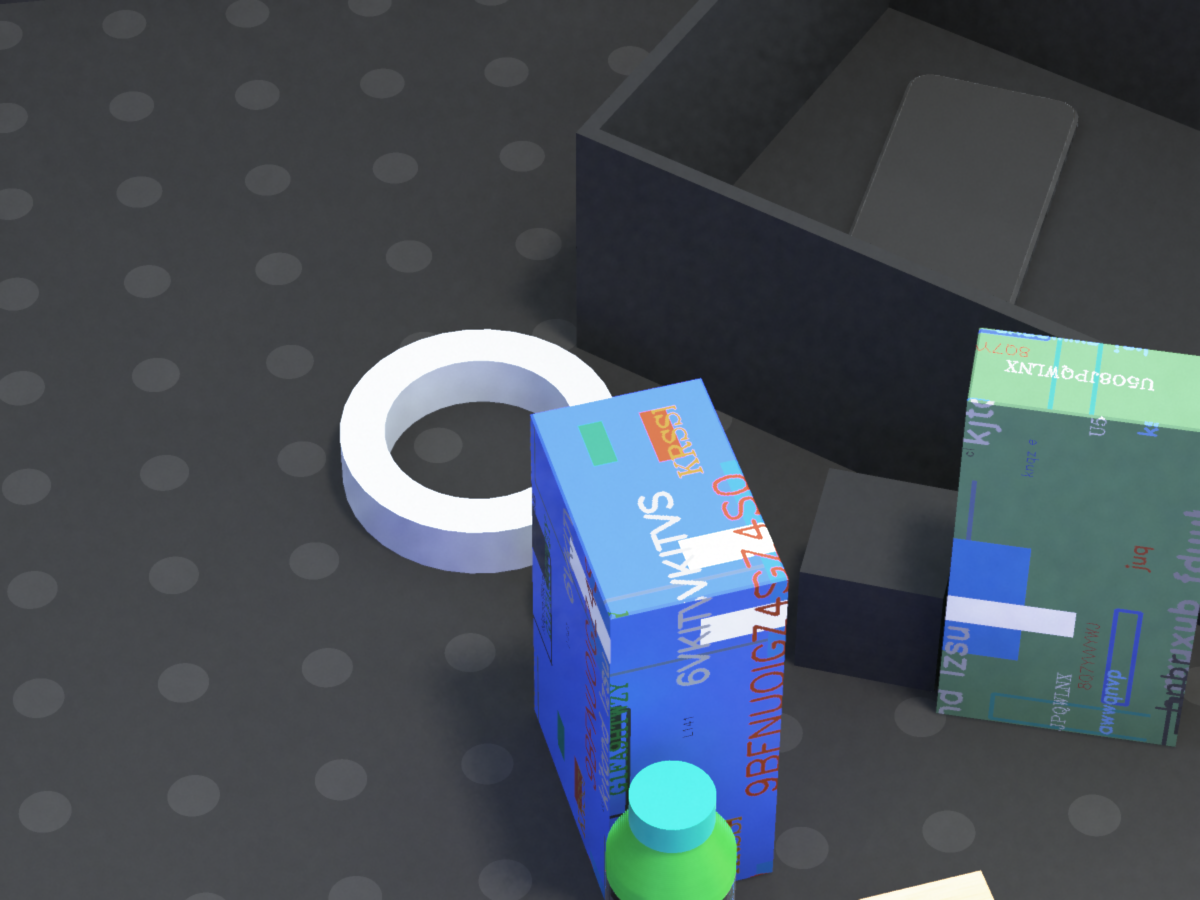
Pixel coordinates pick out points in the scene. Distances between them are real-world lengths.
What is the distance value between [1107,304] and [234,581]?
386mm

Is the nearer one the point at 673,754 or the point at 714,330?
the point at 673,754

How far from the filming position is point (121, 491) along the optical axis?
1.601m

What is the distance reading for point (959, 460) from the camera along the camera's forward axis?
5.148ft

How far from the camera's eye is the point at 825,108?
5.751ft

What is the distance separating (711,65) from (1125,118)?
21.2 centimetres

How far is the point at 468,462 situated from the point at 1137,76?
357 mm

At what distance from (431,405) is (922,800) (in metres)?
0.275

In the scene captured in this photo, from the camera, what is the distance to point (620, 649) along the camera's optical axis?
1.353 metres

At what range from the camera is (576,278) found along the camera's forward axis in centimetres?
162.7

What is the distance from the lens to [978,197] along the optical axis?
170.3 cm

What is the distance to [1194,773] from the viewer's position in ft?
4.935

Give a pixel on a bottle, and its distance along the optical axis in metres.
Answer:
(671, 839), 1.365 metres

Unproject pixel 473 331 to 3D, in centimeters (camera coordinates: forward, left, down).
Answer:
(162.9, 5.1, -4.8)

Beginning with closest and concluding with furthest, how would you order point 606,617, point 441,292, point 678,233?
point 606,617 < point 678,233 < point 441,292

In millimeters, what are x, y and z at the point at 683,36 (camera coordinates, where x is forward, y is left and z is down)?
(1608, -34, -166)

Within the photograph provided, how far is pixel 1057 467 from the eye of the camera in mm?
1413

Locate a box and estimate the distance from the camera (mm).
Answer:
(655, 612), 1344 mm

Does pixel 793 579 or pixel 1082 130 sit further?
pixel 1082 130
